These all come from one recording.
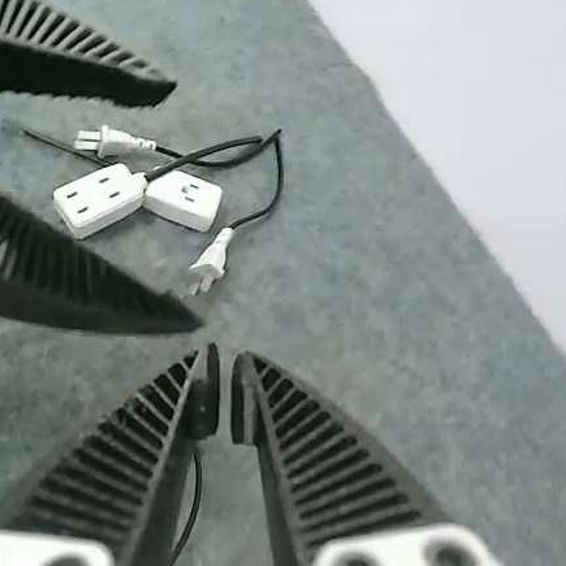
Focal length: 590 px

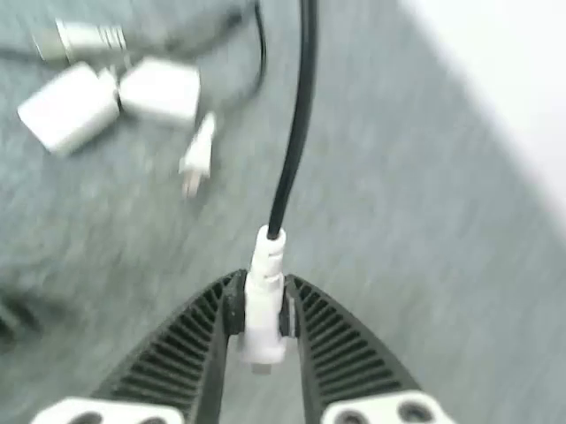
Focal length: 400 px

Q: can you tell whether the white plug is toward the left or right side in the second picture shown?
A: left
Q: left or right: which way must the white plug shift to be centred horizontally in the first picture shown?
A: right
